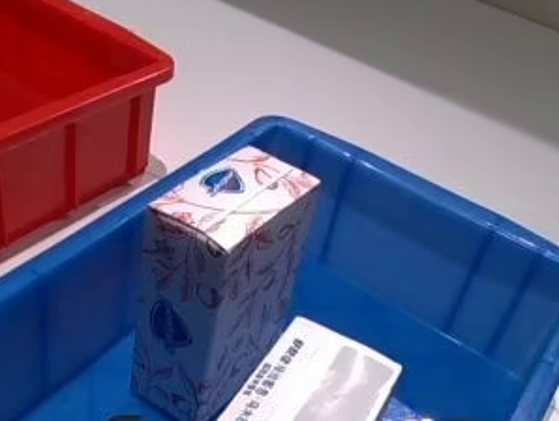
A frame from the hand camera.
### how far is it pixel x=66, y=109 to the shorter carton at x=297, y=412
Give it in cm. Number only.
23.0

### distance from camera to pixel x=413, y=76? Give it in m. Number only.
0.614

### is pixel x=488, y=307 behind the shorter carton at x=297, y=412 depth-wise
Yep.

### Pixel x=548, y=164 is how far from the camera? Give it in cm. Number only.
54.4

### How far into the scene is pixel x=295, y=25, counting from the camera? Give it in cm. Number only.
65.6

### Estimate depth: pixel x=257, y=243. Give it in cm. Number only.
27.1

